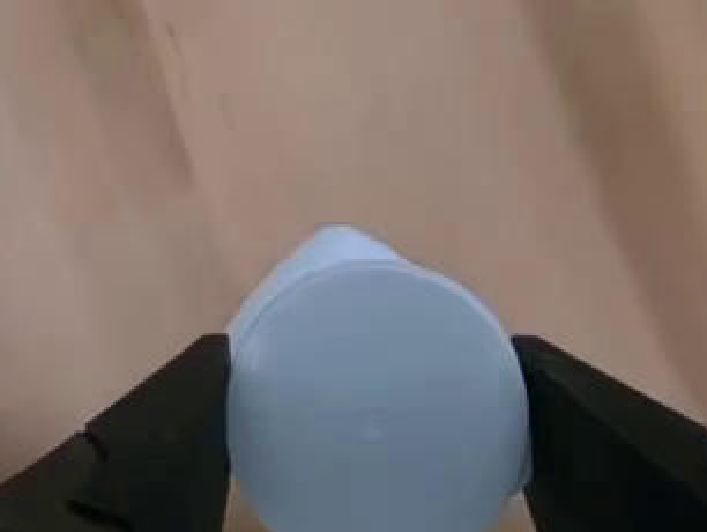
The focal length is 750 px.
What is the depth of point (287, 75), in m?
0.225
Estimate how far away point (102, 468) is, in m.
0.066
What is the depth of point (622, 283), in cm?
22.1
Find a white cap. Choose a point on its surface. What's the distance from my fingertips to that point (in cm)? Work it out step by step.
Where the fingertips would meet: at (381, 365), depth ≈ 10.9 cm
White cap: at (377, 412), depth ≈ 9.7 cm
Ahead = object depth - fingertip depth = 9.7 - 10.9 = -1.2 cm
Right of the fingertips ≈ -0.2 cm
Down from the fingertips ≈ 0.4 cm
Total distance = √(ahead² + right² + down²) = √((-1.2)² + (-0.2)² + 0.4²) = 1.3 cm
